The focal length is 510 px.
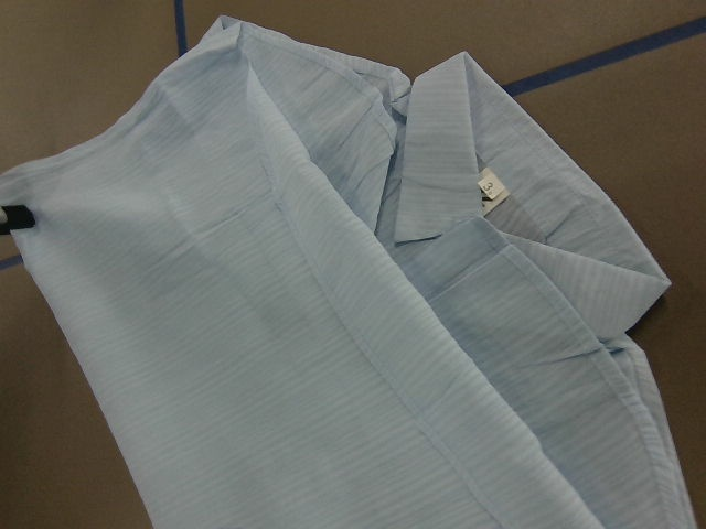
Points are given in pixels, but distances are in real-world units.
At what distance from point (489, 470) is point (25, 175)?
0.445m

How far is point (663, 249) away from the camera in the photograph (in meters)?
0.292

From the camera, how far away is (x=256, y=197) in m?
0.372

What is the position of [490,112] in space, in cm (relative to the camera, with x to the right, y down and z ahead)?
(9.0, -10.0, 34.0)

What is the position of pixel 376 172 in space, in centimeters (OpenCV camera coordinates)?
(1.5, -6.3, 35.3)

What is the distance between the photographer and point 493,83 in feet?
1.121

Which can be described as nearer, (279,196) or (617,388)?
(617,388)

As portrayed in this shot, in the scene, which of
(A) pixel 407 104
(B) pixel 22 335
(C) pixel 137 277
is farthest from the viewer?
(B) pixel 22 335

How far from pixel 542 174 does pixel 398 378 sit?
15.7 centimetres

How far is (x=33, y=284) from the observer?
489 mm

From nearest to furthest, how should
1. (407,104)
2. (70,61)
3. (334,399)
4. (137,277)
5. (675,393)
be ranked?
1. (675,393)
2. (334,399)
3. (407,104)
4. (137,277)
5. (70,61)

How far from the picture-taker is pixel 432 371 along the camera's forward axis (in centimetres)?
30.7

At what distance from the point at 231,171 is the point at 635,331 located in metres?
0.291

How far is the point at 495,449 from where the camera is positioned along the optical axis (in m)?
0.289

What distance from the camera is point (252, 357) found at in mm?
358

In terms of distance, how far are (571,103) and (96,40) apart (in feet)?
1.503

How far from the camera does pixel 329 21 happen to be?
1.330 ft

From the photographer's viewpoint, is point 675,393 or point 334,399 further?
point 334,399

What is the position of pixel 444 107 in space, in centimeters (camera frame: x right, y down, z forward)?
(6.1, -10.6, 34.6)

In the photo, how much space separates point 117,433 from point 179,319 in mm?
99

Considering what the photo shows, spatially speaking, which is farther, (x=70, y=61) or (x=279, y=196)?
(x=70, y=61)

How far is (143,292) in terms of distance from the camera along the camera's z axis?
393 millimetres

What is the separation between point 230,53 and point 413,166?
0.182 metres
